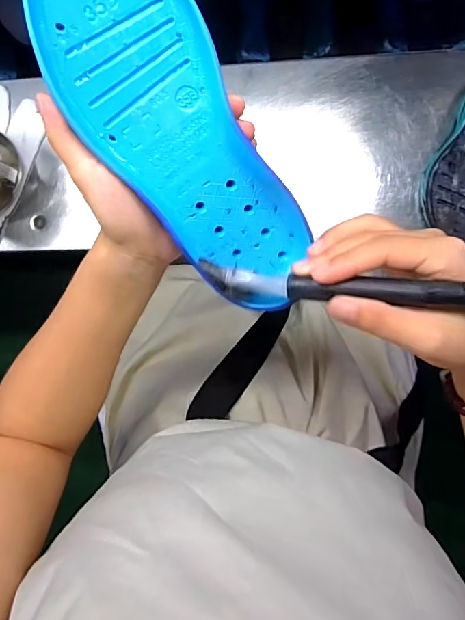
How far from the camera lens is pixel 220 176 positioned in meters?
0.255

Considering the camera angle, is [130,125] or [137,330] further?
[137,330]

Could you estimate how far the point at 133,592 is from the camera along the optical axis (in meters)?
0.206

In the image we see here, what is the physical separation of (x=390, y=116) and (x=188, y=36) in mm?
385

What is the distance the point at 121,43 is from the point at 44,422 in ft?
0.802

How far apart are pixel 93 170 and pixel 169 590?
0.194 meters

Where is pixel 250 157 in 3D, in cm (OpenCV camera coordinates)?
(1.0, -9.4, 24.9)

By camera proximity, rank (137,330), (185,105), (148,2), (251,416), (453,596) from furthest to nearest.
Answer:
1. (137,330)
2. (251,416)
3. (453,596)
4. (185,105)
5. (148,2)

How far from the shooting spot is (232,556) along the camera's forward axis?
227mm

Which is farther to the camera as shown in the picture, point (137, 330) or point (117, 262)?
point (137, 330)

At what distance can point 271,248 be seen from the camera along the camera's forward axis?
28.6cm

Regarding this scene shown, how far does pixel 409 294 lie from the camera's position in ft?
0.784

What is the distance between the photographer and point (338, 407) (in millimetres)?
430

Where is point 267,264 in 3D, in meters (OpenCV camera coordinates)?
(0.021, -0.035, 0.291)

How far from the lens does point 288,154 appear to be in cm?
53.9

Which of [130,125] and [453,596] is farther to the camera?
[453,596]

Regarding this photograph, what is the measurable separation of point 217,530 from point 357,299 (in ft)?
0.430

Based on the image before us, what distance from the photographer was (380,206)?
0.532 m

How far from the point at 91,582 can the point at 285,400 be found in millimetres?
238

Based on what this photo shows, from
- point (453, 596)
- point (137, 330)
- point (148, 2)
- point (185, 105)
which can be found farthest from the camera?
point (137, 330)

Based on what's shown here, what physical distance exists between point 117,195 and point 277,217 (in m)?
0.101

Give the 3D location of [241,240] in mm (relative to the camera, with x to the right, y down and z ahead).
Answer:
(4, -49, 279)

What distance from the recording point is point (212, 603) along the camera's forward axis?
20.5 centimetres
